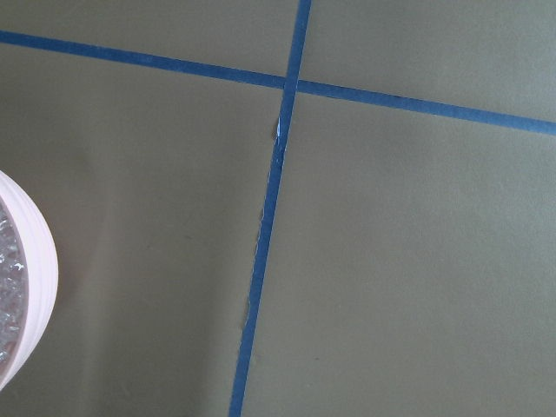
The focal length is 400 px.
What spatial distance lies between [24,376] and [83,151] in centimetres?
19.6

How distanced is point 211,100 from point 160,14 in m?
0.08

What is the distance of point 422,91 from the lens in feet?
1.10

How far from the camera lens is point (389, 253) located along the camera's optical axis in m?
0.34

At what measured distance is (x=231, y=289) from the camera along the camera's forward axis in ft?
1.11

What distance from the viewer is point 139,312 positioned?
0.34 m

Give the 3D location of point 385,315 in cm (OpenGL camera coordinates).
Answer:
(9.0, -9.2, -33.9)

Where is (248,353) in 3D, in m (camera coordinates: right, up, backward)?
(-0.025, -0.123, -0.338)

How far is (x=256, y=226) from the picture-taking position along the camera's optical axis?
33.7 centimetres

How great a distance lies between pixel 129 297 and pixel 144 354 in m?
0.05

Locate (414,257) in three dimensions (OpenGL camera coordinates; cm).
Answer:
(11.5, -4.3, -33.8)

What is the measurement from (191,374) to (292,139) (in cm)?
21.6

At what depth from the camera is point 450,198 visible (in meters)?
0.34

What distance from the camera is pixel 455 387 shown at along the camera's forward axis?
0.34m

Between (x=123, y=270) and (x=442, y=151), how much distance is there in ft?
0.94

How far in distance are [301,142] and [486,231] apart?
0.17 m

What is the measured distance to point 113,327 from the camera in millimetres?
336

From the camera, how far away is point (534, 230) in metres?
0.34
